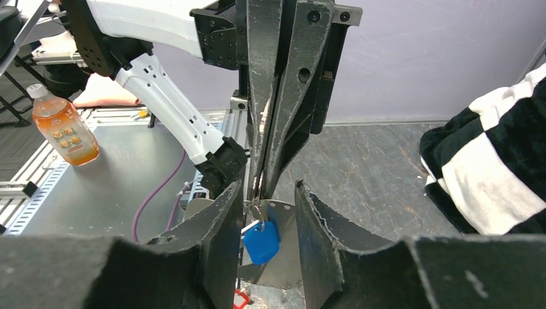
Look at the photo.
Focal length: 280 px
<question>Which fits the blank to make this true, farther from or closer to: 'the blue key at (260, 241) is ___ the camera than the orange bottle at (61, 125)'?
A: closer to
B: farther from</question>
<answer>A</answer>
<question>Does a band rising from the image's bottom edge touch the orange bottle at (61, 125) before it touches the blue key at (260, 241)?
A: yes
B: no</question>
<answer>B</answer>
<question>Is `depth(the orange bottle at (61, 125)) - depth(the blue key at (260, 241))` negative or positive?
A: positive
B: negative</question>
<answer>A</answer>
<question>Which piece, left or right, would the orange bottle at (61, 125) land in if the picture were sliced top to bottom at a point between the orange bottle at (61, 125) and the blue key at (260, 241)?
A: left
B: right</question>
<answer>A</answer>
<question>Turn this photo 90° to the right: does the orange bottle at (61, 125) end up above or below the blue key at (260, 241)?
A: below
B: above</question>
<answer>B</answer>
<question>Which of the orange bottle at (61, 125) or the blue key at (260, 241) has the larger y coordinate if y increases downward in the image?
A: the orange bottle
B: the blue key</question>
<answer>B</answer>
